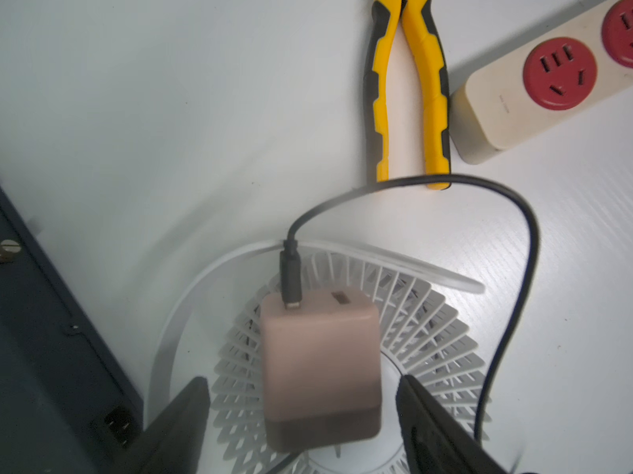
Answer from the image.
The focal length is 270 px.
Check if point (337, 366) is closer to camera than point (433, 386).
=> yes
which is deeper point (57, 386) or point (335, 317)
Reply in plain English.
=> Between point (57, 386) and point (335, 317), the one lying at greater depth is point (57, 386).
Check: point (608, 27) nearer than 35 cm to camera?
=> yes
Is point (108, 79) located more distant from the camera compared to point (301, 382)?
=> yes
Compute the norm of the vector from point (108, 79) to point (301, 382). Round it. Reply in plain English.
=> Point (301, 382) lies at a distance from point (108, 79) of about 23 cm.
